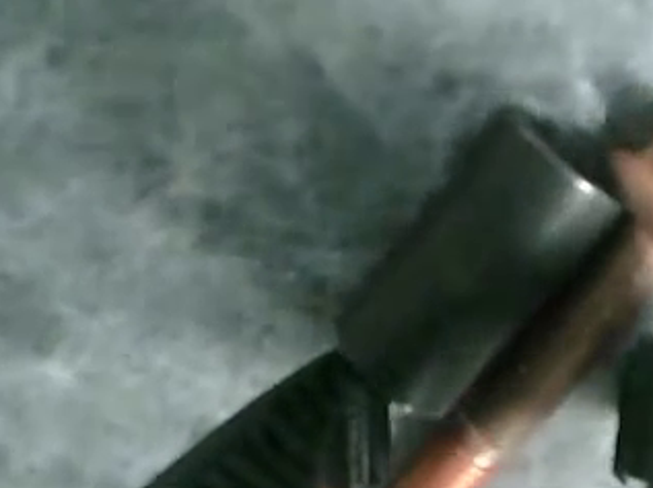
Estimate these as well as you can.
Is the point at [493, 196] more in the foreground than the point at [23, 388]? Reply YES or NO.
YES
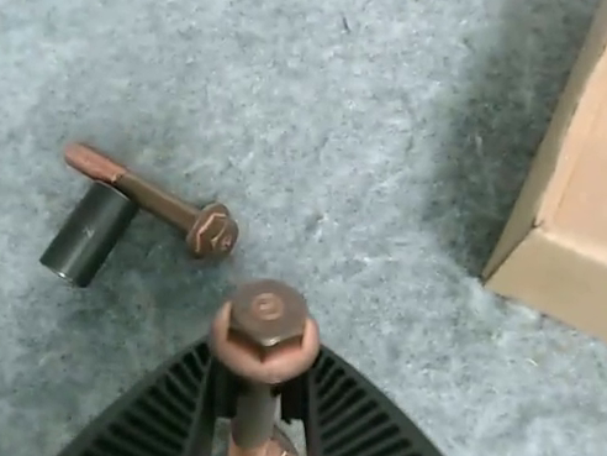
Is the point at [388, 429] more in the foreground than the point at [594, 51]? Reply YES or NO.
YES
